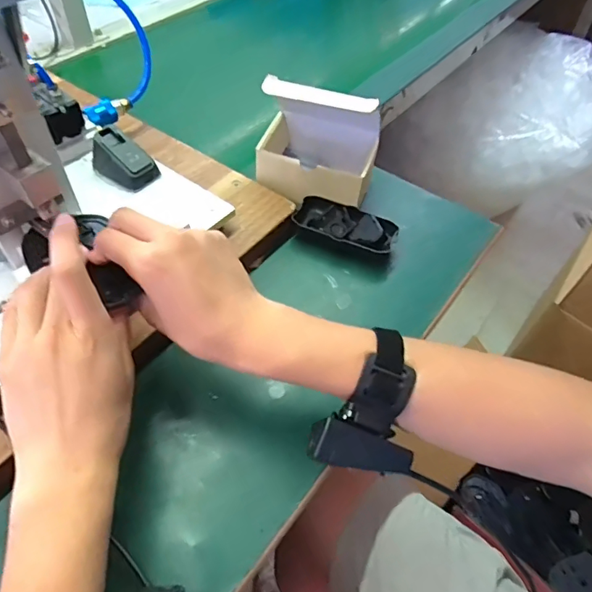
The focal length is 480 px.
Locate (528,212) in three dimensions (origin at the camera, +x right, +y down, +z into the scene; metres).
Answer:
(0.783, -0.284, 1.613)

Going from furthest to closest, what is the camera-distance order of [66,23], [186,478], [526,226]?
1. [526,226]
2. [66,23]
3. [186,478]

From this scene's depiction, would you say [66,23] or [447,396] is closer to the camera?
[447,396]

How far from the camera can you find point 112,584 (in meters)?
0.30

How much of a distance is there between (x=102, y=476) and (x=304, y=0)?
1.11 metres

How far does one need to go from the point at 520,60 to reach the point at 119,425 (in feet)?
4.12

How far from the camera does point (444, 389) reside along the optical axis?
0.32m

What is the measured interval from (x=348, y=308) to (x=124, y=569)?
0.941 feet

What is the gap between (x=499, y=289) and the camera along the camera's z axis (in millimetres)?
1348

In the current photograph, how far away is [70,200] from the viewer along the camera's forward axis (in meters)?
0.40

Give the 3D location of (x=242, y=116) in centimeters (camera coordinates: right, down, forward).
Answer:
(-11.6, -39.2, 104.5)

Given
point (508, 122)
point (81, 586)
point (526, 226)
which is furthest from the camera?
point (526, 226)

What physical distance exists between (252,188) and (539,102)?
3.227ft

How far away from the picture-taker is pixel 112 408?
0.30 metres

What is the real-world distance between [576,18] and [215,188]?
191.1cm

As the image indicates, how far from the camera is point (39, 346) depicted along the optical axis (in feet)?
0.96

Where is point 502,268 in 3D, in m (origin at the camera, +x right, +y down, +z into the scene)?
(0.578, -0.076, 1.337)

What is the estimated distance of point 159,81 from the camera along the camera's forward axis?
0.96 meters

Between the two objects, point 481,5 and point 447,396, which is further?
point 481,5

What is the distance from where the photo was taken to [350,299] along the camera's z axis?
0.48m

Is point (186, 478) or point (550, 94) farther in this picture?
point (550, 94)

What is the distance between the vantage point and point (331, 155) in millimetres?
578

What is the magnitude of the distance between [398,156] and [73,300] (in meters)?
1.04
